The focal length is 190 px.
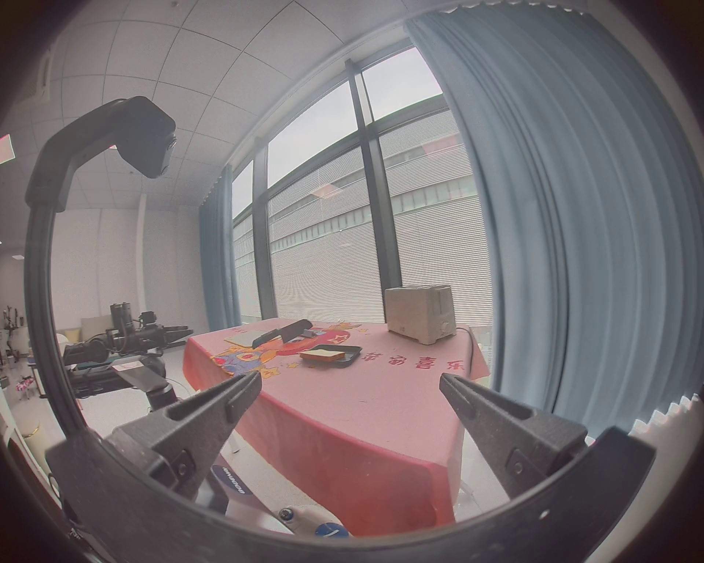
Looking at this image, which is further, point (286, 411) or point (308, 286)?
point (308, 286)

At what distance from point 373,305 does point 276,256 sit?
1234mm

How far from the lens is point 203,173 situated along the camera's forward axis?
2248mm

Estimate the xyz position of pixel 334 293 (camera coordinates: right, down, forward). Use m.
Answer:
(-0.139, 0.092, 1.481)

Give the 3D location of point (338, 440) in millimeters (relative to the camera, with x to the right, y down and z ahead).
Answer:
(-18, 213, 210)

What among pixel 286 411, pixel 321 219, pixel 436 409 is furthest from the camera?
pixel 321 219

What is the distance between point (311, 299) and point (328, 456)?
146.4 centimetres

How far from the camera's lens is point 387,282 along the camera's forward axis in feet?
3.577

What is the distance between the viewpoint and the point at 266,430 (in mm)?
328

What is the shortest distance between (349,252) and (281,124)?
1.820 metres

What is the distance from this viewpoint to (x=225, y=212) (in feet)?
7.286

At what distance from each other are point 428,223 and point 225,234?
2.469 metres

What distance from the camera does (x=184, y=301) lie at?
2.898m

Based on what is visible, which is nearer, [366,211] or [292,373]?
[292,373]

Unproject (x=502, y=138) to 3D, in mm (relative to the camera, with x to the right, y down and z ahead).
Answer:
(584, -558, 508)

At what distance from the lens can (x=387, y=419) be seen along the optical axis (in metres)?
0.237

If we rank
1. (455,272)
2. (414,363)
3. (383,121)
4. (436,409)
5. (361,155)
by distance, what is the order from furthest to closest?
1. (361,155)
2. (383,121)
3. (455,272)
4. (414,363)
5. (436,409)

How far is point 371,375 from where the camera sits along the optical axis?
14.95 inches

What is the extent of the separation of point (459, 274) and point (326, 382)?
87.2 cm

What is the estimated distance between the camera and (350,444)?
20.0 centimetres

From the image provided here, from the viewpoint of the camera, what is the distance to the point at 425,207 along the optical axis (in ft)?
3.305

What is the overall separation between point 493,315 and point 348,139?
1.464 metres

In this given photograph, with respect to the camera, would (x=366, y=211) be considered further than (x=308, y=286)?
No
